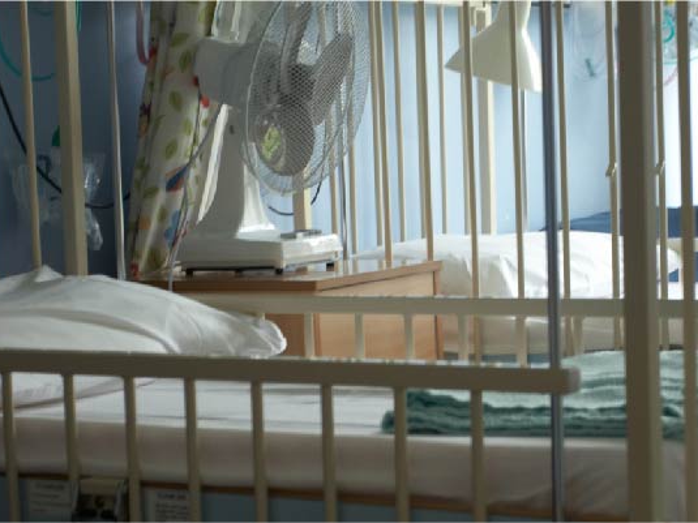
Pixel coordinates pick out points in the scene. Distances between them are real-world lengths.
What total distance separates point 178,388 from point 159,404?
0.55 ft

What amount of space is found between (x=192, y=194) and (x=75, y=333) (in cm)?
86

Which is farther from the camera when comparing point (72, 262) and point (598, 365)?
point (72, 262)

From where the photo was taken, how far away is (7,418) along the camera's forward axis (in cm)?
167

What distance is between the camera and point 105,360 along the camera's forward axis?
1.56 metres

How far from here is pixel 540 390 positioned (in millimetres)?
1345

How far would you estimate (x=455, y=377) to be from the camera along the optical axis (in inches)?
54.5

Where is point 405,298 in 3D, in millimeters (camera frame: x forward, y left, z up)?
(2361, -103, -67)

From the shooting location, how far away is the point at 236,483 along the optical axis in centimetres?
160

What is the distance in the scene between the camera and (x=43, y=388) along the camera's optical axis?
1.82 metres

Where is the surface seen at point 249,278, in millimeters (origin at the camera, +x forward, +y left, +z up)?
(2517, 194, -33)

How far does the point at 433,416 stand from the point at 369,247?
268 centimetres

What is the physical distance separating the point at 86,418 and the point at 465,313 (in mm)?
810

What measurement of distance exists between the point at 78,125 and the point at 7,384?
0.89 m

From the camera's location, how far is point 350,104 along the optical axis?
2346 mm

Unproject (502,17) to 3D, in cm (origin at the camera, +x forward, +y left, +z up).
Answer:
(294, -35, 56)

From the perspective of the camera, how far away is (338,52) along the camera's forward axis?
2.28 metres

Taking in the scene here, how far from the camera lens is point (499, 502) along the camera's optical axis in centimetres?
149

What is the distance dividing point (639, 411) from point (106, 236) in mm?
2156

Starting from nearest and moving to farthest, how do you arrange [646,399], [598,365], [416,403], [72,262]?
[646,399], [416,403], [598,365], [72,262]

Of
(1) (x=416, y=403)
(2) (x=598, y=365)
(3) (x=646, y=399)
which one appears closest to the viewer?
(3) (x=646, y=399)

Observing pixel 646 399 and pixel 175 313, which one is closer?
pixel 646 399

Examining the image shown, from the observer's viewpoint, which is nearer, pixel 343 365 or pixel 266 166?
pixel 343 365
